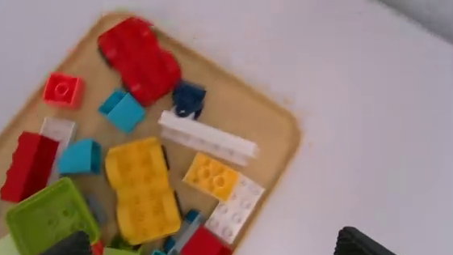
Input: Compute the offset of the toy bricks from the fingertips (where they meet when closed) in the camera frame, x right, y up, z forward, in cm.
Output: [-7.1, -1.8, 21.5]
